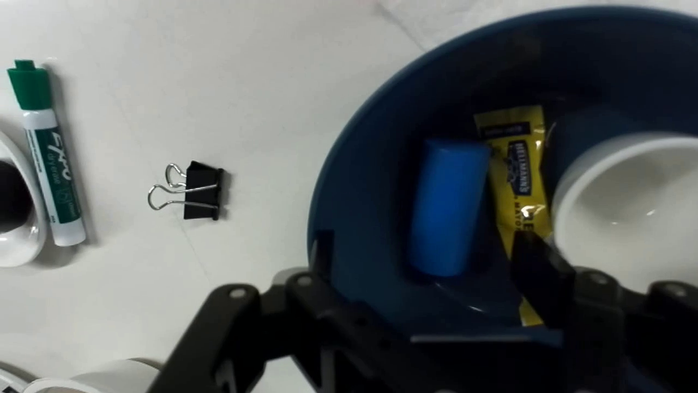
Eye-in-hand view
depth to the yellow mayo packet ... 7.0 inches
3D dist the dark blue bowl @ [362, 218] to the black binder clip @ [202, 191] ... 4.2 inches
